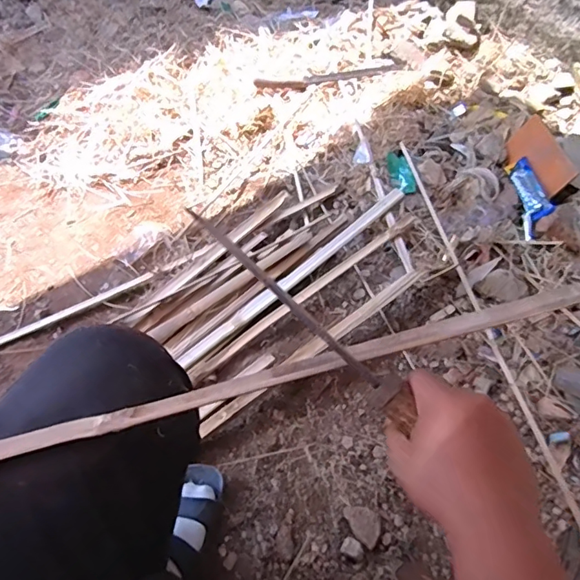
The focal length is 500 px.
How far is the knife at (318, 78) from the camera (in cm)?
130.4
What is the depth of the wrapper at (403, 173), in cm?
111.6
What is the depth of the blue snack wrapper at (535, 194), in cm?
102.5
